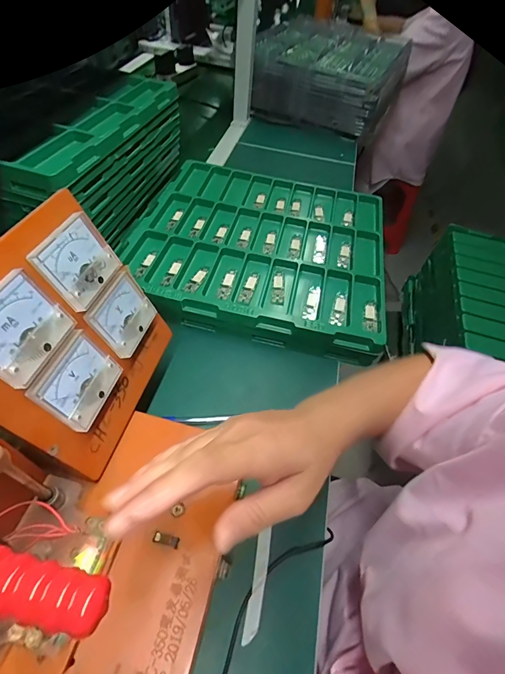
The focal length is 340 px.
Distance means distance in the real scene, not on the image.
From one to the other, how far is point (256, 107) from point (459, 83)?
887mm

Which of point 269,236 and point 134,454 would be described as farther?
point 269,236

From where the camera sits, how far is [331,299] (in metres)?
0.496

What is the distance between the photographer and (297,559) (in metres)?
0.326

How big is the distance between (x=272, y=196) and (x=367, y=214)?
0.609ft

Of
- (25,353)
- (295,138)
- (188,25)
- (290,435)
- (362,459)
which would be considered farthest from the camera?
(188,25)

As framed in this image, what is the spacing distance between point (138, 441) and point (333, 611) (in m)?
0.278

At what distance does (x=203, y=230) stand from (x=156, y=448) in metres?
0.368

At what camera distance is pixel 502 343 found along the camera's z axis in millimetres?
533

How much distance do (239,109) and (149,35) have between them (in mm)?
664

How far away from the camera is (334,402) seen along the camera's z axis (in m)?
0.258

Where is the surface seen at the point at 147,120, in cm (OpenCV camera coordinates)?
(-17.2, -35.6, 55.8)

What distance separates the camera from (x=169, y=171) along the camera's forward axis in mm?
716

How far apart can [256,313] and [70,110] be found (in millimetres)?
473

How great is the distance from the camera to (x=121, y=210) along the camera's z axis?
0.571 meters

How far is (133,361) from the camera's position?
0.345 metres

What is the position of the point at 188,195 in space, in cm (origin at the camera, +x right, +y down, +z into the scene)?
(-11.8, -25.8, 61.9)

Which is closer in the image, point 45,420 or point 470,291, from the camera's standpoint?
point 45,420

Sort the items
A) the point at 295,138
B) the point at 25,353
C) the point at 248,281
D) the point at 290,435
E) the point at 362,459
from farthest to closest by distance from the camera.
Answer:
the point at 295,138 → the point at 362,459 → the point at 248,281 → the point at 25,353 → the point at 290,435

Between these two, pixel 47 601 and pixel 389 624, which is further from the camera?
pixel 389 624

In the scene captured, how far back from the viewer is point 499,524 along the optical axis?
0.636ft

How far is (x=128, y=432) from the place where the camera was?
33.6cm

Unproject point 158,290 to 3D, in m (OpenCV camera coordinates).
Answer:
(-0.129, -0.064, 0.463)
